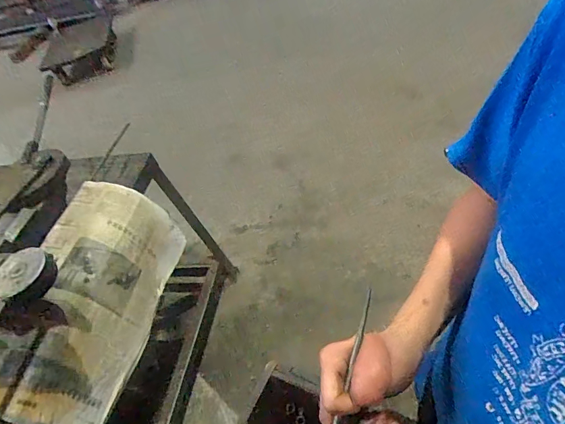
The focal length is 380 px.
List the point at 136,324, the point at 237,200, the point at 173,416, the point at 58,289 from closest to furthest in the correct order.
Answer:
the point at 58,289
the point at 136,324
the point at 173,416
the point at 237,200

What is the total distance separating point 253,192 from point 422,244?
0.85 meters

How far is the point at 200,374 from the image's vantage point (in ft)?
4.72

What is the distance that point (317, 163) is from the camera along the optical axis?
2.14 m

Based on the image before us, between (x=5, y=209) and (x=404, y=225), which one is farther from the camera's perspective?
(x=404, y=225)

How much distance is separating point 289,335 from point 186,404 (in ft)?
1.42

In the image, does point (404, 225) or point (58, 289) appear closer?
point (58, 289)

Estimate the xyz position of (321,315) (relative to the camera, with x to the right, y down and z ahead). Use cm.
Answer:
(15.2, 39.7, 145.8)

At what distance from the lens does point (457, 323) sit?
1.207 ft

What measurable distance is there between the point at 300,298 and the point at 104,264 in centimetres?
79.8

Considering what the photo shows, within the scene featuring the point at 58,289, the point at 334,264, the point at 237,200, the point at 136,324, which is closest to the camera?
the point at 58,289

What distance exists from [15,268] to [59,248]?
0.15 m

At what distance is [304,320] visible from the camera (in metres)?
1.46

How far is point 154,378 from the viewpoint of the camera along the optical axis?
1.37 meters

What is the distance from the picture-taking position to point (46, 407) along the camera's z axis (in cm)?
79.5

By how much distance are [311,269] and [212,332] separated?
1.543ft

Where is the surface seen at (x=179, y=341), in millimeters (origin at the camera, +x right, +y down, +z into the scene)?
(-402, 510, 1536)

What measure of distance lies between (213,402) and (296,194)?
3.408 feet

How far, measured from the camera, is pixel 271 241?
5.681 feet

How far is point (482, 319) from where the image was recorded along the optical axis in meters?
0.35

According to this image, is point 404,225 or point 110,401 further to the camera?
point 404,225

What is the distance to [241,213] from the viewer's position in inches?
73.97

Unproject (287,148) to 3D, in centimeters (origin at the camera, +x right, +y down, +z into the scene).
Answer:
(3.2, -34.1, 205.1)
